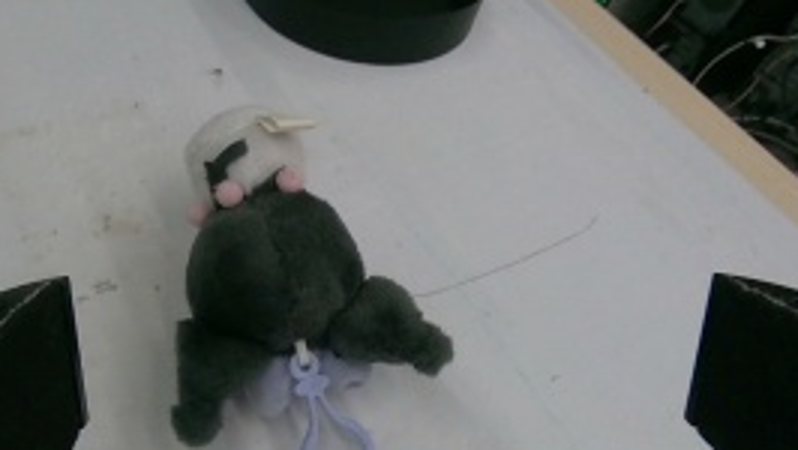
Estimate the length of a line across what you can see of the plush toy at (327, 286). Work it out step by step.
True span: about 7.7 cm
Opposite edges: (186, 279), (407, 291)
Span in pixels = sqrt((407 - 186)^2 + (291 - 279)^2) = 221 px
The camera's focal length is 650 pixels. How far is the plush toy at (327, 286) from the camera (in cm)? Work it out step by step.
Depth = focal length * true span / span in pixels = 650 * 7.7 / 221 = 22.6 cm
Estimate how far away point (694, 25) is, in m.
1.363
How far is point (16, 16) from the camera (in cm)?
34.8
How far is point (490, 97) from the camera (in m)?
0.370
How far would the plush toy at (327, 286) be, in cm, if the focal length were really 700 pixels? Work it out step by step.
Depth = focal length * true span / span in pixels = 700 * 7.7 / 221 = 24.4 cm
